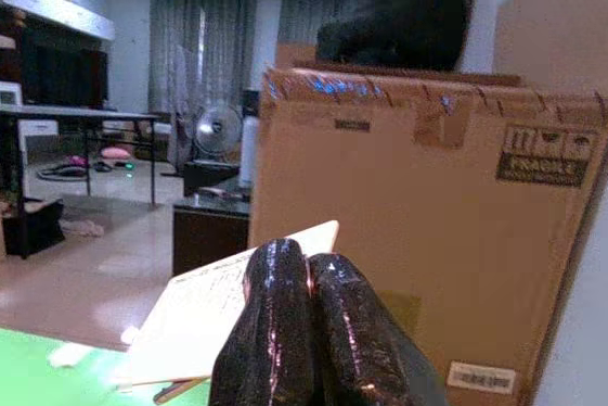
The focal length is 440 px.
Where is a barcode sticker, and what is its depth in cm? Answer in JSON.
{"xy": [480, 378], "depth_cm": 47.2}
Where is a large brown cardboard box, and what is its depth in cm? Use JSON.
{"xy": [411, 224], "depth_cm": 44.1}
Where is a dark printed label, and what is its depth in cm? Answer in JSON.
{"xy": [543, 156], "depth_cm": 40.5}
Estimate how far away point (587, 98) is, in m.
0.390
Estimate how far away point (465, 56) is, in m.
0.900
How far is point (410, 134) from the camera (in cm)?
41.9
